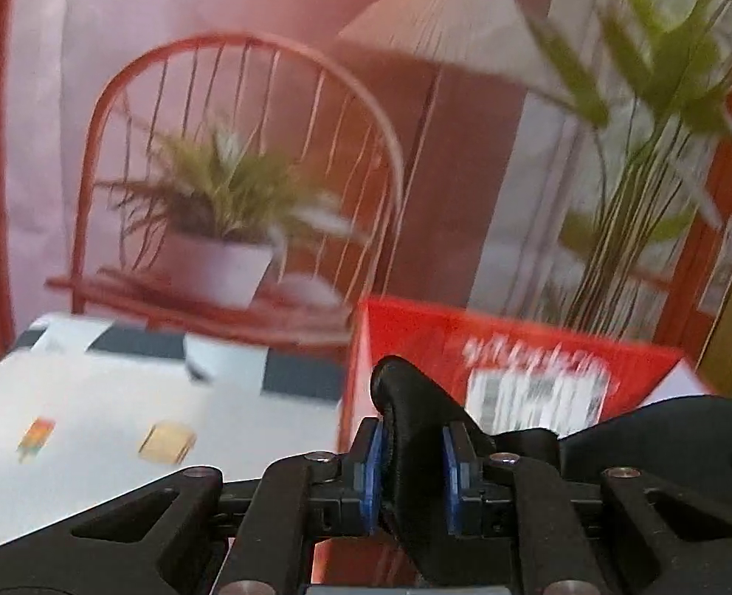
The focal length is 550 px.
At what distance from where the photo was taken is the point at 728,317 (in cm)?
70.5

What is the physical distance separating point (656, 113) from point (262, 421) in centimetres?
58.3

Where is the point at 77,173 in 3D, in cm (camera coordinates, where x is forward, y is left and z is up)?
(65.1, 39.1, 16.5)

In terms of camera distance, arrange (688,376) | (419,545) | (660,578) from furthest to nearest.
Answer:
1. (688,376)
2. (419,545)
3. (660,578)

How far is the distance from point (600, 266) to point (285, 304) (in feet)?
1.38

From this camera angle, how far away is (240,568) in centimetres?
6.5

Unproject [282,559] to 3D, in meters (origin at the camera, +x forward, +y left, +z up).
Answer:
(0.067, 0.012, -0.035)

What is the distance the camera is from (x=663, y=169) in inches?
24.49

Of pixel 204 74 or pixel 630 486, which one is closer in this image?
pixel 630 486

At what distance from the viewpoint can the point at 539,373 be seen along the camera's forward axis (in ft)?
1.50

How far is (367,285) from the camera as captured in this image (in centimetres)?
71.1

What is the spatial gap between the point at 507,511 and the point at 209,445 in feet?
1.26

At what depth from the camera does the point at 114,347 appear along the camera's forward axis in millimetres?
540

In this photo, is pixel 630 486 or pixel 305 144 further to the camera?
pixel 305 144

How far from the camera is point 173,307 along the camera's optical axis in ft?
2.39

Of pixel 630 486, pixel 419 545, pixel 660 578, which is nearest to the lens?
pixel 660 578

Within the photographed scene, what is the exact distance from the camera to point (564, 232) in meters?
0.67

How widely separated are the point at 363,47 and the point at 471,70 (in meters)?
0.13

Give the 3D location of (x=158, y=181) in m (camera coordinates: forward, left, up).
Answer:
(0.654, 0.267, 0.147)

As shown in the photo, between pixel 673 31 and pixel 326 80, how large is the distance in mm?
435

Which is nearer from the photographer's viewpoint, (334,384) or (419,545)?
(419,545)

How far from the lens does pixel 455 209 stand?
0.66 m

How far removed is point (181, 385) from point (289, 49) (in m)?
0.39
